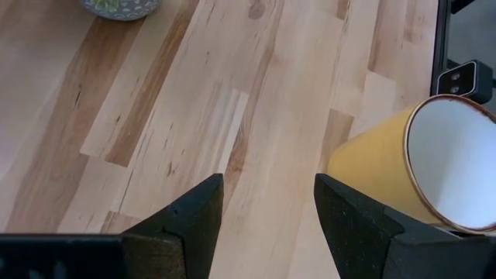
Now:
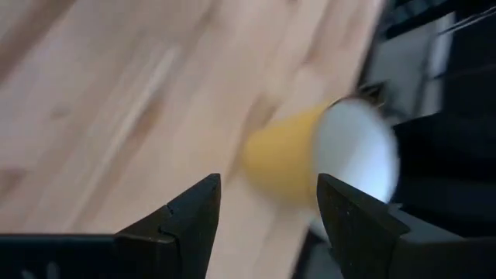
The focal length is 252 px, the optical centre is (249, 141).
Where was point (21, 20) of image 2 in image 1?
[135, 101]
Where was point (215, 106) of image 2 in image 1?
[292, 133]
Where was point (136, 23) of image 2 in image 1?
[213, 78]
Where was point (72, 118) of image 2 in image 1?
[179, 168]
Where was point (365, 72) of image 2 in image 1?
[441, 60]
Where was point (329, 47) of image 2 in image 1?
[393, 47]
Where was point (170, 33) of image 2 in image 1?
[241, 78]
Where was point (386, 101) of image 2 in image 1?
[478, 86]
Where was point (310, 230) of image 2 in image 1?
hidden
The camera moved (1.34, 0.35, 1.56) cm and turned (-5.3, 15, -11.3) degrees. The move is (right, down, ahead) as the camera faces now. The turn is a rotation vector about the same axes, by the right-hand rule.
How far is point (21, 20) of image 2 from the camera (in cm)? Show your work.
Same point in image 1: (135, 101)
Lens distortion: small
Without the rotation = (135, 101) rotated by (5.3, -15, 11.3) degrees = (54, 34)
Shift in x = 54 − 21 = 33 px
Pixels from centre = 54 − 249 = -195 px
Depth = (focal length × move right − pixels from centre × move ahead) / shift = (252 × 1.34 − (-195) × 1.56) / 33 = (337.68 − (-304.2)) / 33 = 641.88 / 33 = 19.5 cm
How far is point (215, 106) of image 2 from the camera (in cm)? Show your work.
Same point in image 1: (292, 133)
Lens distortion: small
Without the rotation = (292, 133) rotated by (5.3, -15, 11.3) degrees = (229, 112)
Shift in x = 229 − 215 = 14 px
Pixels from centre = 229 − 249 = -20 px
Depth = (focal length × move right − pixels from centre × move ahead) / shift = (252 × 1.34 − (-20) × 1.56) / 14 = (337.68 − (-31.2)) / 14 = 368.88 / 14 = 26.3 cm
